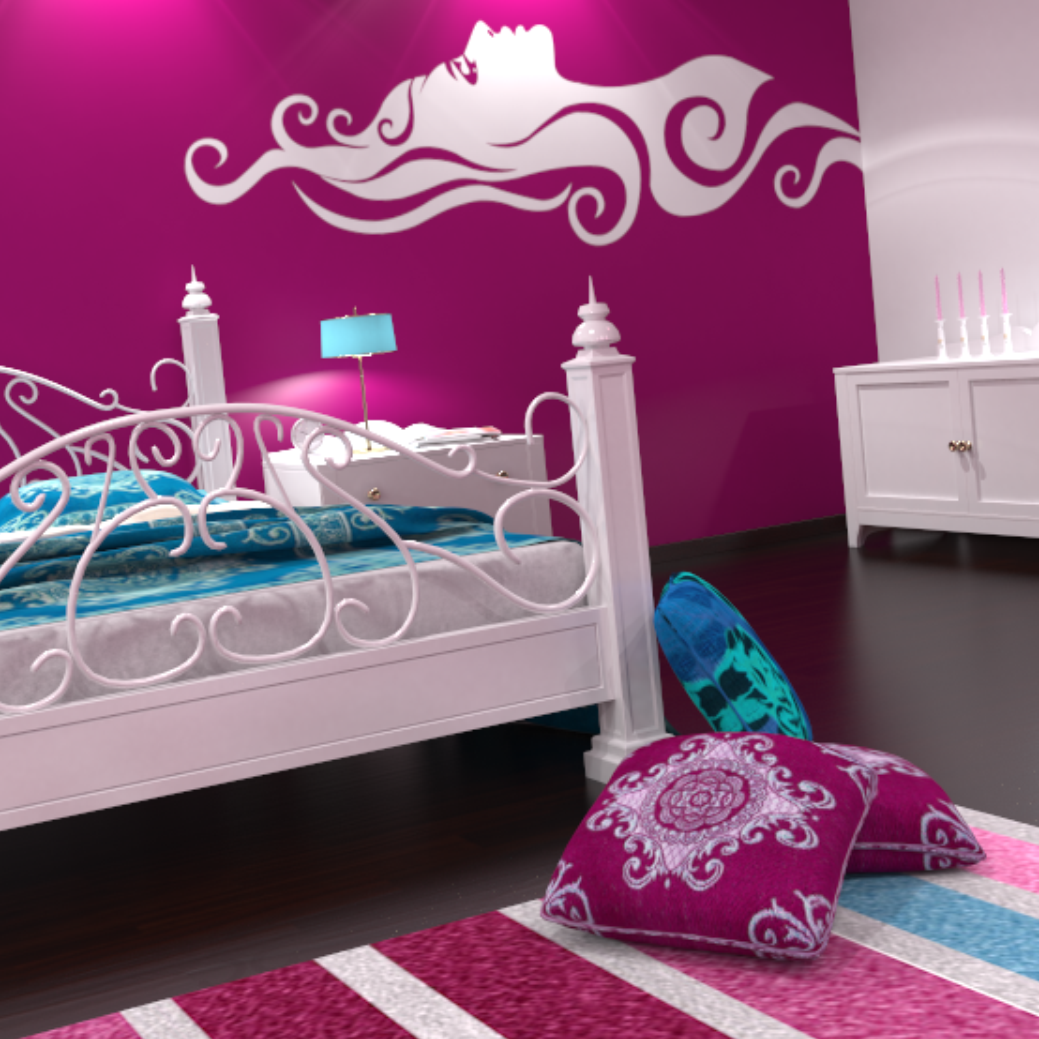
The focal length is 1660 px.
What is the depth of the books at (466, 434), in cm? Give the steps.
Opposite edges: (421, 438), (500, 435)
Real size ≈ 24.2 cm
Size in pixels = √((500 - 421)² + (438 - 435)²) = 79 px
Depth = focal length · real size / size in pixels = 1660 · 24.2 / 79 = 508.5 cm
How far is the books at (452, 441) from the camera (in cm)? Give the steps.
Opposite edges: (417, 444), (497, 435)
Real size ≈ 24.6 cm
Size in pixels = √((497 - 417)² + (444 - 435)²) = 81 px
Depth = focal length · real size / size in pixels = 1660 · 24.6 / 81 = 504.1 cm
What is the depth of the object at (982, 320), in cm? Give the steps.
Opposite edges: (961, 273), (961, 359)
Real size ≈ 28.0 cm
Size in pixels = 359 - 273 = 86 px
Depth = focal length · real size / size in pixels = 1660 · 28.0 / 86 = 540.5 cm
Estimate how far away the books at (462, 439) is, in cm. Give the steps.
Opposite edges: (417, 445), (498, 438)
Real size ≈ 24.8 cm
Size in pixels = √((498 - 417)² + (445 - 438)²) = 81 px
Depth = focal length · real size / size in pixels = 1660 · 24.8 / 81 = 508.2 cm
